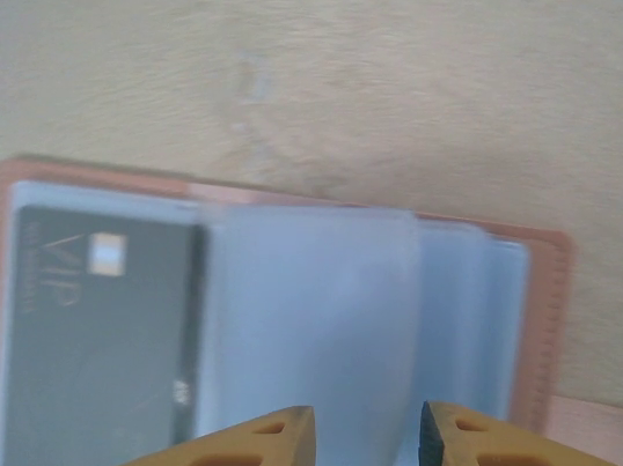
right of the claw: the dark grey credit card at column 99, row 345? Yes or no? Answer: No.
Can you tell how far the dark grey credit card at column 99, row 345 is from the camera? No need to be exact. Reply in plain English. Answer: The dark grey credit card at column 99, row 345 lies at roughly 5 inches from the camera.
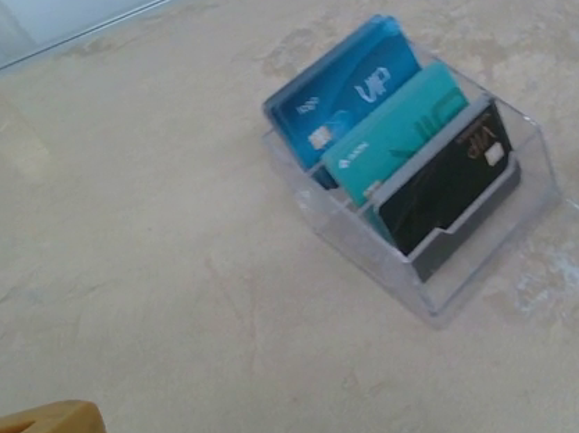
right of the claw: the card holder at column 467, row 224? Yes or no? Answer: Yes.
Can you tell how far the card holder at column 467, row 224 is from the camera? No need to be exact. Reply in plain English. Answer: The card holder at column 467, row 224 lies at roughly 10 inches from the camera.
